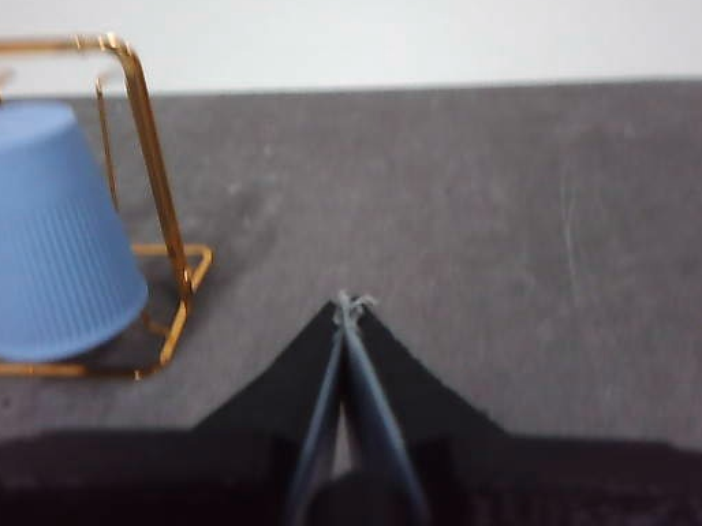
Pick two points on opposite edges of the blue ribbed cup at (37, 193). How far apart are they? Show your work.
Physical span ≈ 12.4 cm
Endpoints: (18, 103), (73, 353)
Span in pixels = √((73 - 18)² + (353 - 103)²) = 256 px
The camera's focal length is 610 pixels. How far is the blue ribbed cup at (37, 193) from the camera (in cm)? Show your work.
Depth = focal length · physical span / span in pixels = 610 · 12.4 / 256 = 29.5 cm
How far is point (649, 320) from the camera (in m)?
0.361
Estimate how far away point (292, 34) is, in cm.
74.2
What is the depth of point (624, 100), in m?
0.676
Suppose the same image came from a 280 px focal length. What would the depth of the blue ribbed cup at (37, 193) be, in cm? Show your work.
Depth = focal length · physical span / span in pixels = 280 · 12.4 / 256 = 13.6 cm
